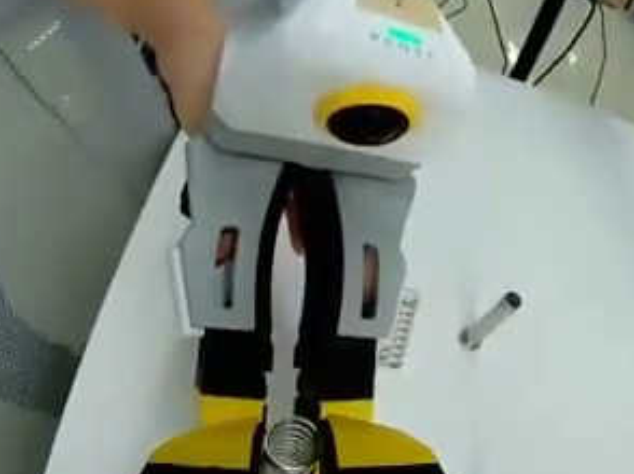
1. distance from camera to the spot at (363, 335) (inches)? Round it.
I'd estimate 6 inches.
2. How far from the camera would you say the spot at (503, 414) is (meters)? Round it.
Close to 0.26 meters.
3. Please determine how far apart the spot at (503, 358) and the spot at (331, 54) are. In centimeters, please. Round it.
Around 25 centimeters.
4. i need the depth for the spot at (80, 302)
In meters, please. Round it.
0.28 meters.
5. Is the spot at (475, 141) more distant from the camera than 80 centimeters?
No
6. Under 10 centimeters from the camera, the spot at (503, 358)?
No
